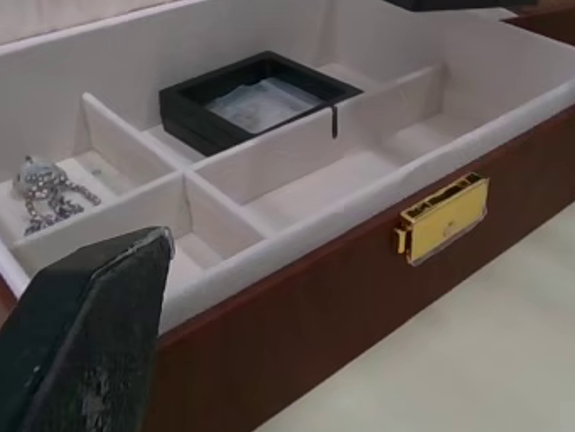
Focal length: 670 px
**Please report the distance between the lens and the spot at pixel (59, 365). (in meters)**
I'd say 0.066 m.

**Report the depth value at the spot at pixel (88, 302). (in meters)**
Depth: 0.073 m.

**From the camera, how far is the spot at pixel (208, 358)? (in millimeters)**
That's 160 mm.

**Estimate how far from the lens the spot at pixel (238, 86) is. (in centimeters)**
32.3 cm from the camera.

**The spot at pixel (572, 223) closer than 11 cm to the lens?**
No

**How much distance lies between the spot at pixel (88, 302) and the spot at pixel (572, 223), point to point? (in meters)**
About 0.225 m, straight-line.

